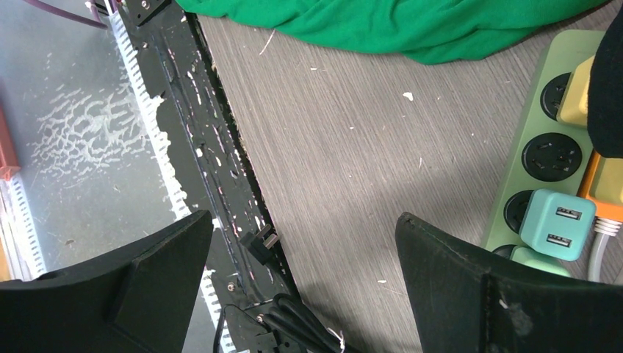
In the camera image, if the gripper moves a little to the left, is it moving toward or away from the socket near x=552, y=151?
away from
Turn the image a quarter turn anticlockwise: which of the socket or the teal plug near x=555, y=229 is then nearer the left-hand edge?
the socket
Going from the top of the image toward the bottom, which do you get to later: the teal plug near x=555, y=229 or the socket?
the teal plug
